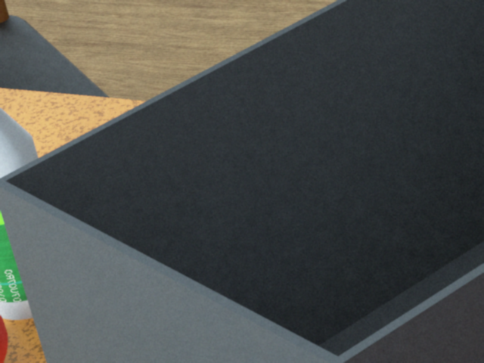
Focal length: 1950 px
1. depth check: pixel <364, 212> beyond pixel <373, 361>? Answer yes or no.
Yes
2. Given pixel <305, 295> and pixel <286, 4>, return the one closer to the camera. Answer in a sentence.
Looking at pixel <305, 295> and pixel <286, 4>, the camera sits closer to pixel <305, 295>.
3. How far does pixel <277, 18> lie from the point of view of this shot in m? No need to be exact. Answer in a sentence.
From the viewpoint of this photo, pixel <277, 18> is 3.7 m away.
4. Work out how far pixel <311, 345> is from the camera's viewpoint. I need it in m. No need to be exact. Answer in a sentence.
The depth of pixel <311, 345> is 0.9 m.
5. Now find how far pixel <277, 18> is from pixel <364, 212>. I need it in m. No need to be exact. Tell me briefly.
Straight-line distance, pixel <364, 212> to pixel <277, 18>: 2.5 m.
6. What is the distance between the camera and pixel <235, 51> in m? No need to be exact. Answer in a sentence.
In this image, the depth of pixel <235, 51> is roughly 3.6 m.
7. Between pixel <311, 345> and pixel <286, 4>, what's the distance in m? No need to be exact. Tell me briefly.
Straight-line distance, pixel <311, 345> to pixel <286, 4>: 2.9 m.
